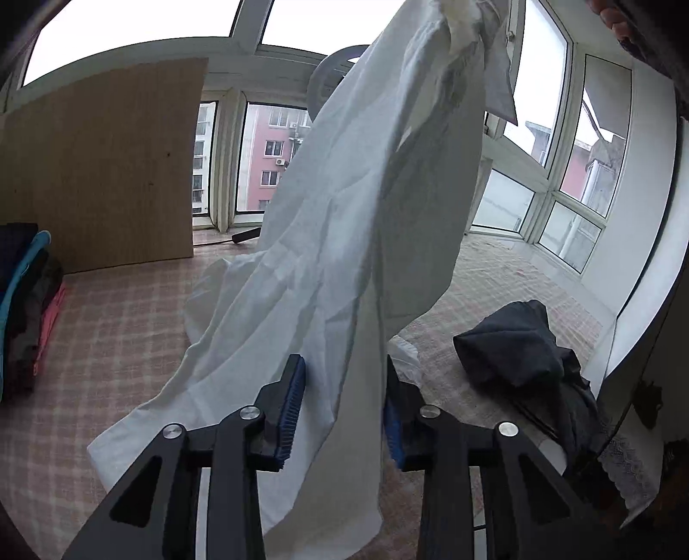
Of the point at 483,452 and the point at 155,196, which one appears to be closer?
the point at 483,452

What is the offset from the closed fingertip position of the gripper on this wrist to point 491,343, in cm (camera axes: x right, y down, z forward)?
(21.1, 3.7, 19.6)

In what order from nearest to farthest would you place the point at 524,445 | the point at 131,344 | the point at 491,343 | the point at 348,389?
the point at 524,445 < the point at 348,389 < the point at 131,344 < the point at 491,343

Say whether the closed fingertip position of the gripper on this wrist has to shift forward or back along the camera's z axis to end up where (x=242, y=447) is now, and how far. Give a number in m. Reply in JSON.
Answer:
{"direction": "back", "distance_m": 0.072}

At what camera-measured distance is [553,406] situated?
0.278 meters

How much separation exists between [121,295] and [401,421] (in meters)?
0.392

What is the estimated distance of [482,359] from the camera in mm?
329

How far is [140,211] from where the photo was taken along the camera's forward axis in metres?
0.345

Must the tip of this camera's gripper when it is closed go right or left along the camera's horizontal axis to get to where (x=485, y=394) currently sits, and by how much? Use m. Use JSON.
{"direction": "right", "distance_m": 0.213}

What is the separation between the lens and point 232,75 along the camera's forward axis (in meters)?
0.342

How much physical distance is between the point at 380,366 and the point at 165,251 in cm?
46.4

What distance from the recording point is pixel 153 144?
304 mm

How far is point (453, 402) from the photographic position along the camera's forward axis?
0.315 m

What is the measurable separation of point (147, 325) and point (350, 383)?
29.3cm

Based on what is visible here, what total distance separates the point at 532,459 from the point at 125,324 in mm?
378

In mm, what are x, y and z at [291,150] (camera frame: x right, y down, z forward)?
(-125, -352, 582)

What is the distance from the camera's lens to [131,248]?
1.181 feet

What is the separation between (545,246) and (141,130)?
1.987 metres

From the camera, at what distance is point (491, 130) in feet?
2.270

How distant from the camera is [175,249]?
41.0 centimetres

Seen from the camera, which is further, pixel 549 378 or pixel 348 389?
pixel 549 378

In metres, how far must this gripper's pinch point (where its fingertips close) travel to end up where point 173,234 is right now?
0.426

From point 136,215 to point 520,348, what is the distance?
64.4 cm

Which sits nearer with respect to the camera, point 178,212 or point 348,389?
point 348,389

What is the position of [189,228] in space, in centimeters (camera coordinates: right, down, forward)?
(-27.3, -11.4, 41.1)

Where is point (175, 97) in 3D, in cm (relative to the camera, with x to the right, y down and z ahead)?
(-27.2, -31.7, 27.9)

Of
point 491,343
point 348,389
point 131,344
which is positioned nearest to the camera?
point 348,389
